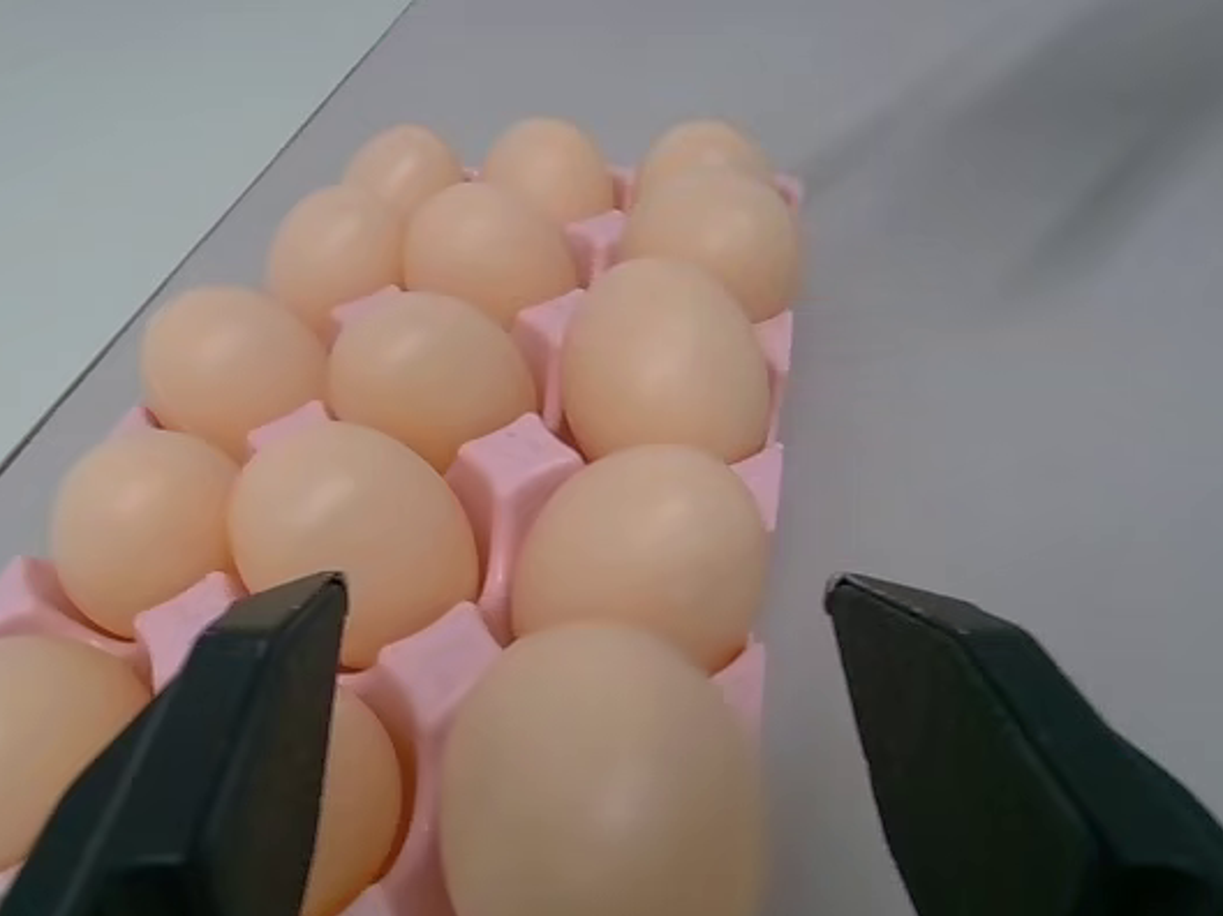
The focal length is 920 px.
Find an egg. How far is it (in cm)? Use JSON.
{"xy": [602, 810], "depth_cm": 9.6}
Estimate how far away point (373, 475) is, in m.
0.150
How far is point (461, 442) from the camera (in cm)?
17.1
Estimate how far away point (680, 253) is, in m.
0.186
